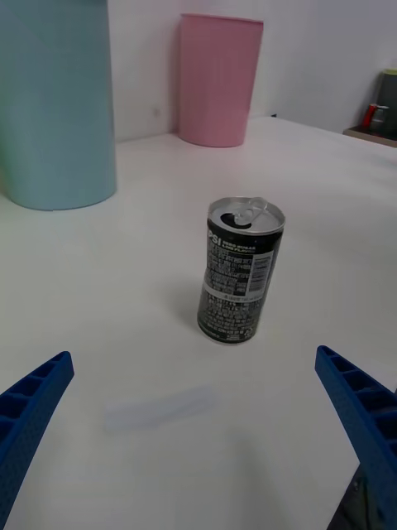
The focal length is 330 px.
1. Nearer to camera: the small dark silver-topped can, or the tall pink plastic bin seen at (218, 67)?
The small dark silver-topped can.
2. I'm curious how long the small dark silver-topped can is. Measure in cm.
11.1 cm, roughly.
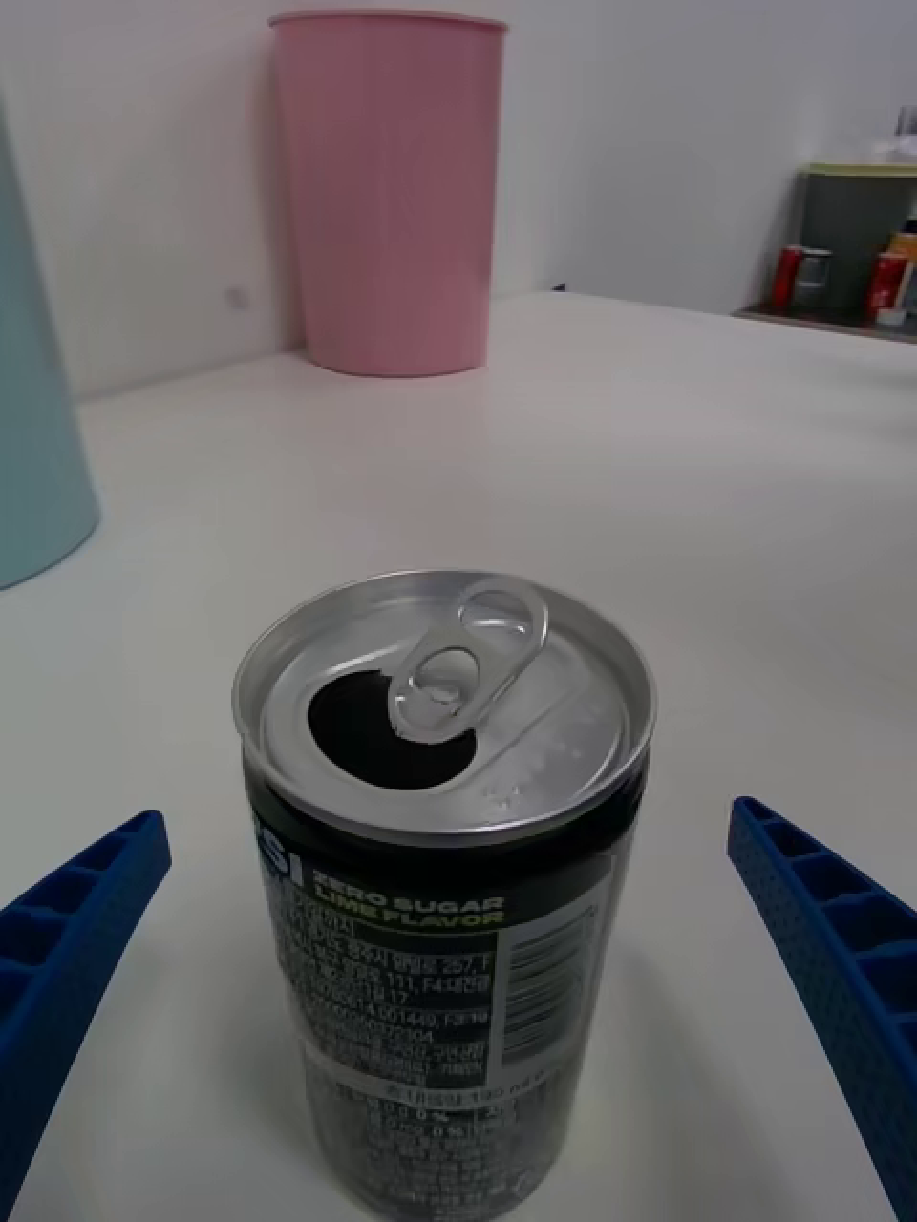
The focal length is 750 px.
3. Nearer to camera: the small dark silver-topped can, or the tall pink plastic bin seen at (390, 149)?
The small dark silver-topped can.
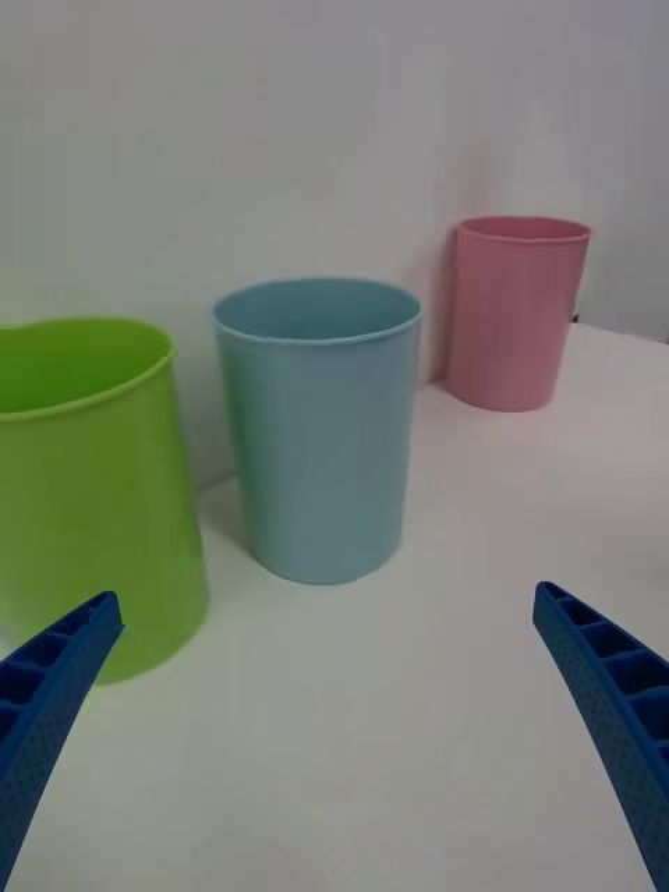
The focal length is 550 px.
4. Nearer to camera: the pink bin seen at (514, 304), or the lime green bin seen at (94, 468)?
The lime green bin.
